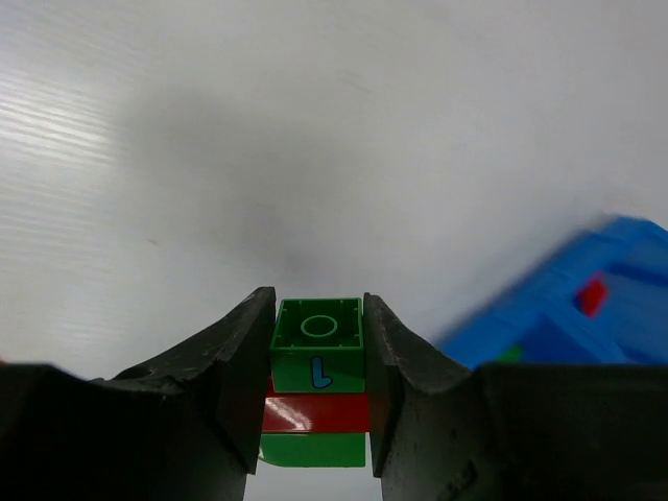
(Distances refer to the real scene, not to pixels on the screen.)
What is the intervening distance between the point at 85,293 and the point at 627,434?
294 mm

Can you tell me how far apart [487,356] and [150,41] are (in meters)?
0.348

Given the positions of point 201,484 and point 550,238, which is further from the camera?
point 550,238

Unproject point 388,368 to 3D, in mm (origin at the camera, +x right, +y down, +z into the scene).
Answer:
(10, 22, 78)

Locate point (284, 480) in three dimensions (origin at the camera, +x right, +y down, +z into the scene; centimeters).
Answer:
(-4.5, 20.4, 36.7)

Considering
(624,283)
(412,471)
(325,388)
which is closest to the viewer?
(412,471)

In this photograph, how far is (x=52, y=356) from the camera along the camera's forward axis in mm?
261

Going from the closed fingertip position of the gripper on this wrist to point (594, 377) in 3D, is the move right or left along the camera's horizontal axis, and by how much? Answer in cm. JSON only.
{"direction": "right", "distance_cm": 2.7}

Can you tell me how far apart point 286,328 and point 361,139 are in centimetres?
20.7

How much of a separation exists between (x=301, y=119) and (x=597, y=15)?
32.3 centimetres

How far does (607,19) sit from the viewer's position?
39.8cm

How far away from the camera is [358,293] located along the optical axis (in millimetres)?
351

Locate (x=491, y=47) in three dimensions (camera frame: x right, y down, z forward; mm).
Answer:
(134, -177, 347)

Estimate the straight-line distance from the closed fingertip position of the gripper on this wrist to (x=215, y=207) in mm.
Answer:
160

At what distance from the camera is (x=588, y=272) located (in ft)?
1.285

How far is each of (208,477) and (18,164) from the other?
238mm

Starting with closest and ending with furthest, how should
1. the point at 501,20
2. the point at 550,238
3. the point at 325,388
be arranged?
1. the point at 325,388
2. the point at 501,20
3. the point at 550,238

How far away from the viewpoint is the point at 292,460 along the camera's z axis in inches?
6.07

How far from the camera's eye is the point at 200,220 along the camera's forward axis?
0.280 meters

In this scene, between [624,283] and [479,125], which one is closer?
[479,125]

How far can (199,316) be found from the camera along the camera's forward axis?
297 mm

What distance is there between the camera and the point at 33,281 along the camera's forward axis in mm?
247

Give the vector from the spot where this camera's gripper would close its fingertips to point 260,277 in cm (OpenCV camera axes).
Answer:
(-4.9, 0.1, 15.9)

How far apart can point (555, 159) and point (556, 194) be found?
38mm

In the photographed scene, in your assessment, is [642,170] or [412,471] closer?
[412,471]

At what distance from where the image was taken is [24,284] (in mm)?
245

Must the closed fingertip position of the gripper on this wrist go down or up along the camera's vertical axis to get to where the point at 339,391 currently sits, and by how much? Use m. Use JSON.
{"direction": "down", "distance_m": 0.030}
